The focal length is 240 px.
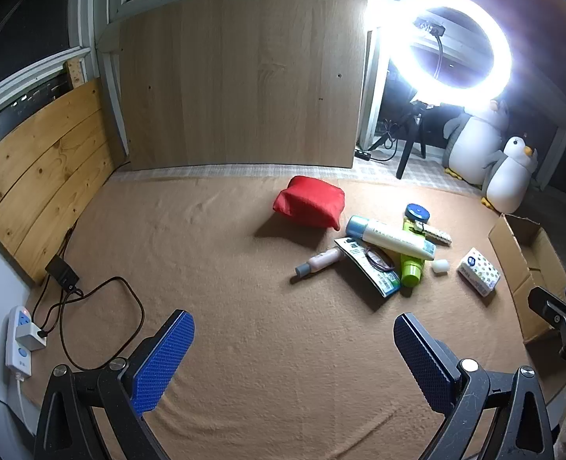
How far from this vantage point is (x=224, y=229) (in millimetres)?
387

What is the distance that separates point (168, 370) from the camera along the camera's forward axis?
0.077 metres

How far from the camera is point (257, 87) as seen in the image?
43.3 centimetres

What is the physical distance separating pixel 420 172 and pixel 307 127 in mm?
314

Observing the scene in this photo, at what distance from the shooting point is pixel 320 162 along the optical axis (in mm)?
525

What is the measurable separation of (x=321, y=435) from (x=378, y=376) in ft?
0.309

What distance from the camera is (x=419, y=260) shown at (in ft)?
1.032

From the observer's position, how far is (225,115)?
1.541 feet

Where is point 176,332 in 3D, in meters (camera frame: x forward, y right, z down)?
(0.090, -0.046, 0.043)

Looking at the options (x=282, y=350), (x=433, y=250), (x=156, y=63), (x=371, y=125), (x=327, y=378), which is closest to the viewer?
(x=327, y=378)

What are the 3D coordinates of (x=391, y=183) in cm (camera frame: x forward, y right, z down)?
(49.1, 24.0, -10.6)

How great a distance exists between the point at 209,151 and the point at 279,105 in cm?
18.9

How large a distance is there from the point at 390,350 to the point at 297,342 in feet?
0.383

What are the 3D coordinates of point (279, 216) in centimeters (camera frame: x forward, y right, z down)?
(40.9, -0.6, -2.2)

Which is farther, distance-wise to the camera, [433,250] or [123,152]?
[123,152]

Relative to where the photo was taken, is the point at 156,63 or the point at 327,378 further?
the point at 156,63

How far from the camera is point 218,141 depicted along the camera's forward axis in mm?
504

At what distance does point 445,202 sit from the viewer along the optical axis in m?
0.450

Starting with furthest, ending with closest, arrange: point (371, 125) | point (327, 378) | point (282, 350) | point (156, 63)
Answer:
point (371, 125) → point (156, 63) → point (282, 350) → point (327, 378)

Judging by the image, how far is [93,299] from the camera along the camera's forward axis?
28.3 cm

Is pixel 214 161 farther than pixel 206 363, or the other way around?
pixel 214 161

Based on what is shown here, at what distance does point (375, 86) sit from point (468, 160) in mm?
310

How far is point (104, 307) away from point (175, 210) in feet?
0.720
